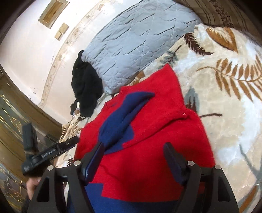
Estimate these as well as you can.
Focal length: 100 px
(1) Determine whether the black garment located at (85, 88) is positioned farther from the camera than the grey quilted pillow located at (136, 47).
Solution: yes
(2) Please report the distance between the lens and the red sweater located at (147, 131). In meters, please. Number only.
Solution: 0.178
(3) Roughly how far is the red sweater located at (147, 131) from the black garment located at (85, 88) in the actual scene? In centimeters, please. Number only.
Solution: 49.8
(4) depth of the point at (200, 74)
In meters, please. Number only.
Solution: 0.149
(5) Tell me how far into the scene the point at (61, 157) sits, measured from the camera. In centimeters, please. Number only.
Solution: 52.3
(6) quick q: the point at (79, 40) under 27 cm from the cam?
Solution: no
